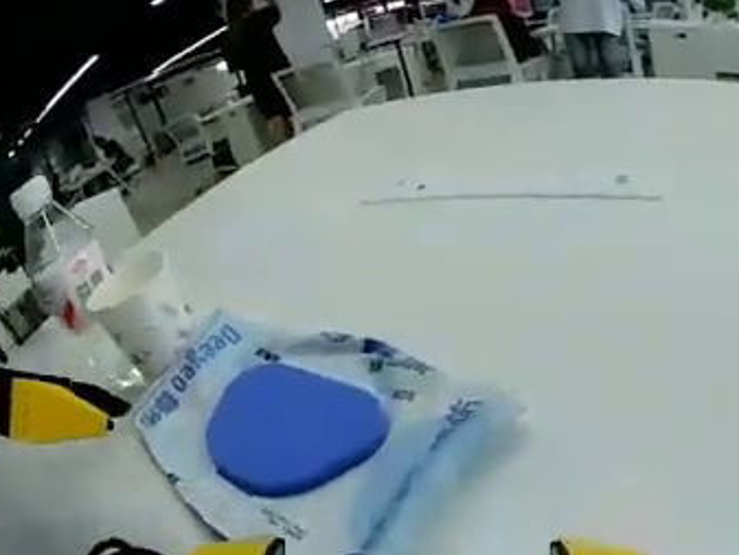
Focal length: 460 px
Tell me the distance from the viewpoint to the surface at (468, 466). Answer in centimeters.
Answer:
17.8 centimeters
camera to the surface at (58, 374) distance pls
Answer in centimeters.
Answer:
40.3 centimeters
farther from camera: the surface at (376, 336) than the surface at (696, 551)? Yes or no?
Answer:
yes
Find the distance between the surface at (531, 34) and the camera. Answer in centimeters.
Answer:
243.8 centimeters
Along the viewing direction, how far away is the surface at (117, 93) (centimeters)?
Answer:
491.9 centimeters
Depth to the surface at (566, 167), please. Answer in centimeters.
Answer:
41.7 centimeters
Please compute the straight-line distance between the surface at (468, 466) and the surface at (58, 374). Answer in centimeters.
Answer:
43.7 centimeters
